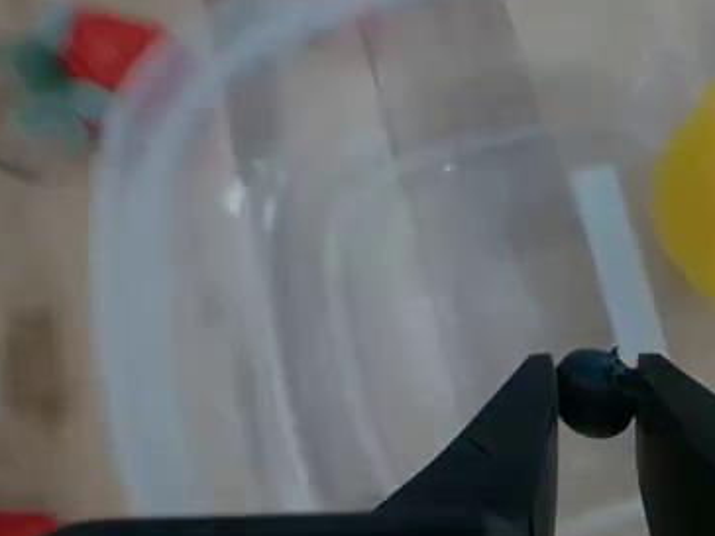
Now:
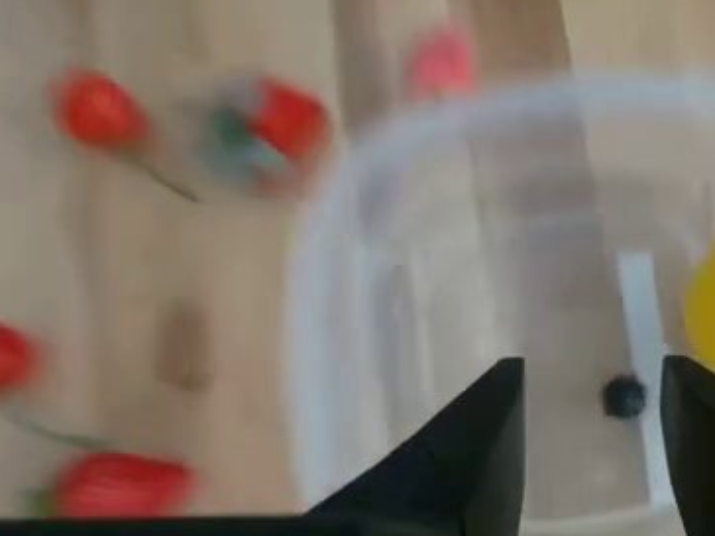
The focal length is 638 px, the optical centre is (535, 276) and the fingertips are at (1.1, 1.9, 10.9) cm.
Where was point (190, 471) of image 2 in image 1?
[50, 518]
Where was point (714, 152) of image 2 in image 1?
[683, 18]
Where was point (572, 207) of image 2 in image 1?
[507, 119]
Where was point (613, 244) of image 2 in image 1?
[564, 162]
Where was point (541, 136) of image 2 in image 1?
[452, 20]
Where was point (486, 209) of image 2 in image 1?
[395, 127]
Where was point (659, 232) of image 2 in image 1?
[622, 141]
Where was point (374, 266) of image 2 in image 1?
[261, 222]
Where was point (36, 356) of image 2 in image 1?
out of view
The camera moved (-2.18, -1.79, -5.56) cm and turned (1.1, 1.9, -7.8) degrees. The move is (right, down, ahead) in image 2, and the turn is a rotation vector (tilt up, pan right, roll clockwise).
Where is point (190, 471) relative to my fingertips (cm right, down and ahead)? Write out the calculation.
Same point in image 1: (50, 518)
Lens distortion: small
Without the rotation = (50, 518) rotated by (-1.1, -1.9, 7.8) degrees = (-18, 467)
Shift in x = -18 - 190 = -208 px
Pixels from centre = -18 - 535 = -553 px
Depth = (focal length * move right - pixels from centre * move ahead) / shift = (638 * (-2.18) - (-553) * (-5.56)) / (-208) = (-1390.84 - 3074.68) / (-208) = -4465.52 / (-208) = 21.5 cm
Right of the camera = (x - centre x) * depth / focal length = (190 - 535) * 21.5 / 638 = -11.6 cm
Down from the camera = (y - centre y) * depth / focal length = (471 - 276) * 21.5 / 638 = 6.6 cm
Offset = (right, down, depth) - fingertips = (-11.6, 6.6, 21.5) - (1.1, 1.9, 10.9) = (-12.7, 4.7, 10.6) cm
If I closed now, would that point be between the fingertips? no
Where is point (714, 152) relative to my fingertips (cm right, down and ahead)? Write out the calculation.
Same point in image 1: (683, 18)
Lens distortion: small
Without the rotation = (683, 18) rotated by (-1.1, -1.9, 7.8) degrees = (692, 55)
Shift in y = 55 - 152 = -97 px
Pixels from centre = 55 - 276 = -221 px
Depth = (focal length * move down - pixels from centre * move ahead) / shift = (638 * (-1.79) - (-221) * (-5.56)) / (-97) = (-1142.02 - 1228.76) / (-97) = -2370.78 / (-97) = 24.4 cm
Right of the camera = (x - centre x) * depth / focal length = (714 - 535) * 24.4 / 638 = 6.8 cm
Down from the camera = (y - centre y) * depth / focal length = (152 - 276) * 24.4 / 638 = -4.7 cm
Offset = (right, down, depth) - fingertips = (6.8, -4.7, 24.4) - (1.1, 1.9, 10.9) = (5.7, -6.6, 13.5) cm
If I closed now, would that point be between the fingertips? no
